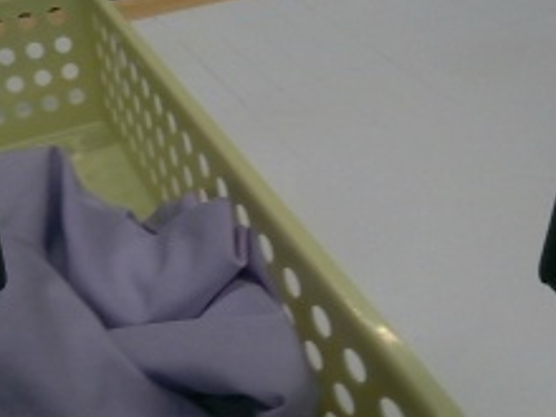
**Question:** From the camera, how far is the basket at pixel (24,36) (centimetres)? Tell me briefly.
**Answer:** Looks like 27.9 centimeters.

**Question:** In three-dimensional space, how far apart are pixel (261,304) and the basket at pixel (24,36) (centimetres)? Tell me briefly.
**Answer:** The distance is about 21.4 centimeters.

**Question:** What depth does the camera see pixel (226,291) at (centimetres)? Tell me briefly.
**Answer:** Estimated at 15.9 centimeters.

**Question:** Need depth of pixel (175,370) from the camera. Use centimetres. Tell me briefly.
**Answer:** About 13.0 centimeters from the camera.

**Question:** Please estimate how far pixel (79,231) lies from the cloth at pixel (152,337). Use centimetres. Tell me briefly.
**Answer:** Around 4.9 centimeters.

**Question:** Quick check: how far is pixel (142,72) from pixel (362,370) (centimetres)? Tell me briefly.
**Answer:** roughly 15.5 centimeters

